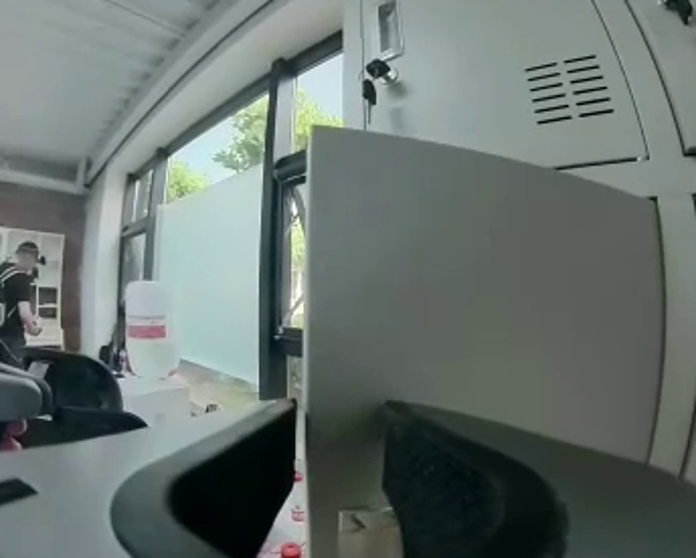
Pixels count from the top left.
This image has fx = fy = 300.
What distance is the spot at pixel 122,470 from the camera at? A rough figure will do. Answer in a sentence.
=> Its depth is about 48 mm.
What distance is the spot at pixel 225,174 from the camera at? A rough figure will do. Answer in a sentence.
=> Its depth is about 1904 mm.
What distance is the spot at pixel 344,81 from the camera at? A rough figure will do. Answer in a sentence.
=> Its depth is about 339 mm.
What distance is the spot at pixel 158,409 from the camera at? A rough figure will do. Answer in a sentence.
=> Its depth is about 1231 mm.
What distance is the spot at pixel 423,116 from the camera at? A rough figure will do. Answer in a sentence.
=> Its depth is about 280 mm.
What distance is the spot at pixel 514,370 from the camera at? A rough figure will do. Answer in a sentence.
=> Its depth is about 109 mm.
Depth reading at the spot at pixel 90,360? A rough figure will do. Tell me briefly.
=> 624 mm from the camera.
dist the spot at pixel 225,174 to the spot at pixel 344,81? A rough figure will do. Tell me briefly.
=> Looks like 1826 mm.
